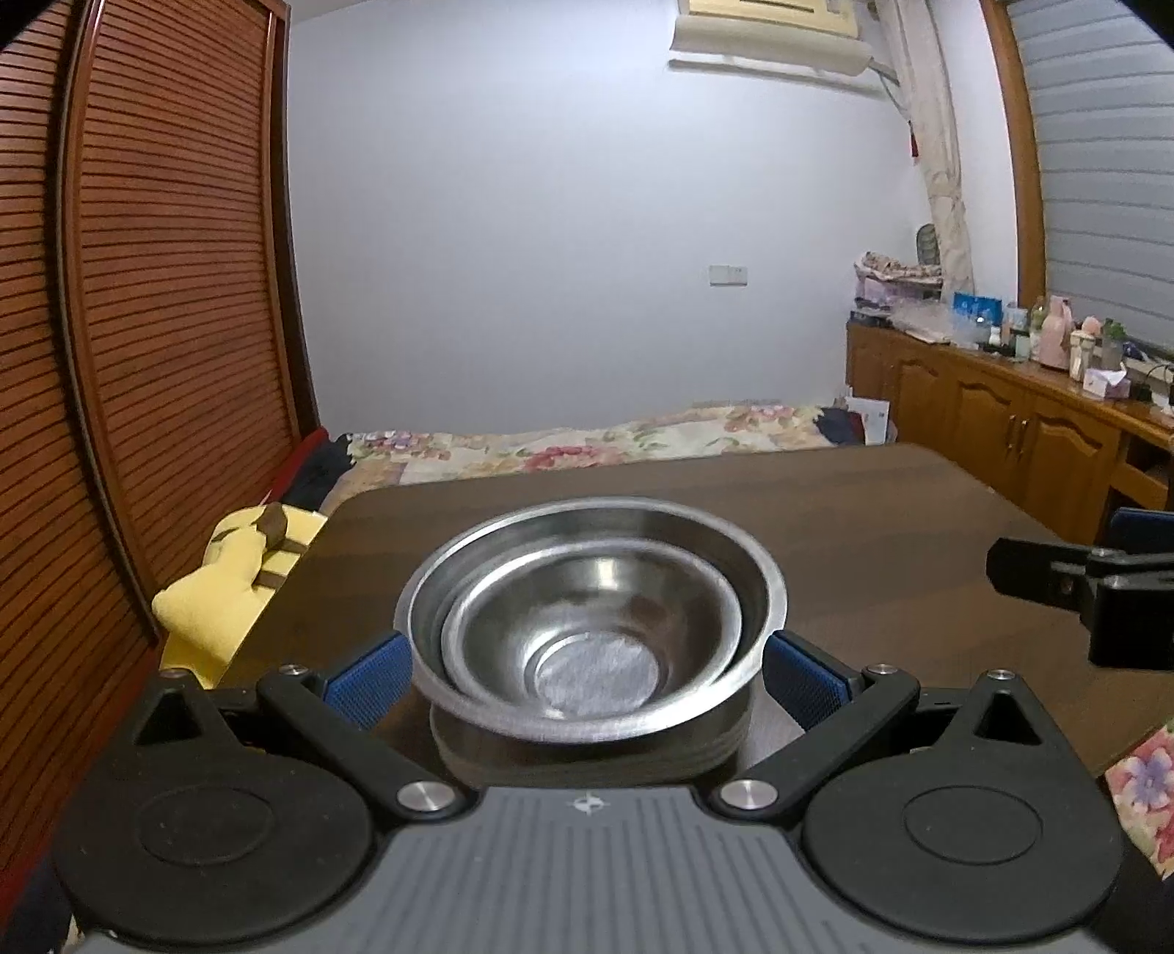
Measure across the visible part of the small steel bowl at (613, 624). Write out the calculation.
Physical size ~ 13.6 cm
Opposite edges: (442, 646), (740, 611)
Size in the image = sqrt((740 - 442)**2 + (646 - 611)**2) = 300 px
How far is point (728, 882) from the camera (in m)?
0.046
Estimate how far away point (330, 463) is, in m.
1.296
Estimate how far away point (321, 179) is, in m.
1.825
